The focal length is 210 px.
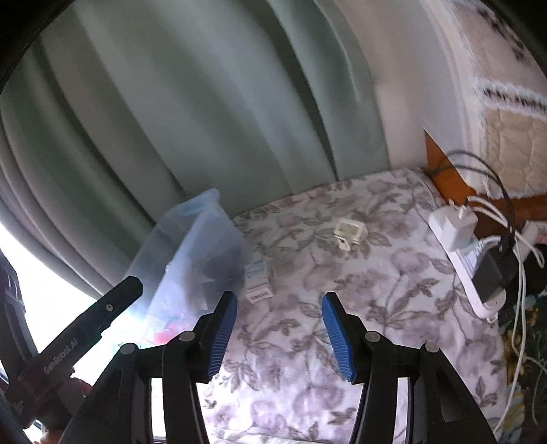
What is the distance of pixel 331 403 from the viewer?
195mm

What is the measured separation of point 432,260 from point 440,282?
0.127ft

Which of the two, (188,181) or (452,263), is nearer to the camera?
(452,263)

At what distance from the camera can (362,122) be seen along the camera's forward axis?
338mm

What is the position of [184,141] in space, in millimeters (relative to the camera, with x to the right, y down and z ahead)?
(-196, -211, 380)

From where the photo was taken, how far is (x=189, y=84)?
0.29 meters

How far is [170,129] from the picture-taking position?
0.35 m

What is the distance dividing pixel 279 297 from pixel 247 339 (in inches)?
3.59

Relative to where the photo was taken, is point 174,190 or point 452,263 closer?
point 452,263

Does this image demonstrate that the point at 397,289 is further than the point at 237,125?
No

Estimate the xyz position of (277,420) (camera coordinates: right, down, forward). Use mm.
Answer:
(0, 241, 205)

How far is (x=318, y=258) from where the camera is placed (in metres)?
0.36

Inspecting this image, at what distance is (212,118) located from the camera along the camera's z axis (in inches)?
13.67

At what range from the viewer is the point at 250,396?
0.808ft

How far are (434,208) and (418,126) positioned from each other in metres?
0.17

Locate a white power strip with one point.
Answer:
[461, 259]

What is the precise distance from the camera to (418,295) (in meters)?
0.23

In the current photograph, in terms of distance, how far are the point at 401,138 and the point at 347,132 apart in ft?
0.41
